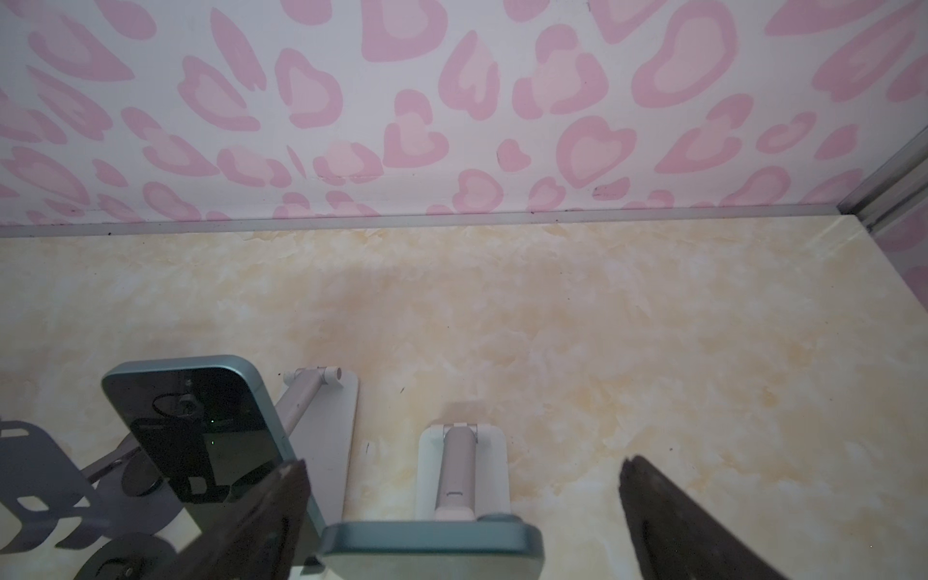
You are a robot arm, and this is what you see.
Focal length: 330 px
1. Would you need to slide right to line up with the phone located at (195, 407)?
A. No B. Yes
A
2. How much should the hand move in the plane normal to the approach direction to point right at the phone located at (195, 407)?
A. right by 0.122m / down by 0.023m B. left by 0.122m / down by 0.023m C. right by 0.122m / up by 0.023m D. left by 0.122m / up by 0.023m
B
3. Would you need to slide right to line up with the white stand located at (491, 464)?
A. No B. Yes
B
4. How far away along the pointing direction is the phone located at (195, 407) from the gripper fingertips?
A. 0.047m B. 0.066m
A
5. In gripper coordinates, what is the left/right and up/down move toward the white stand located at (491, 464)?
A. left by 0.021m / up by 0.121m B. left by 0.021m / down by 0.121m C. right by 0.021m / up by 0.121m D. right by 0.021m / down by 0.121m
D
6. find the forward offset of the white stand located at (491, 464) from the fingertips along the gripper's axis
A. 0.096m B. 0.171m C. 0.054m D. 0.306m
A
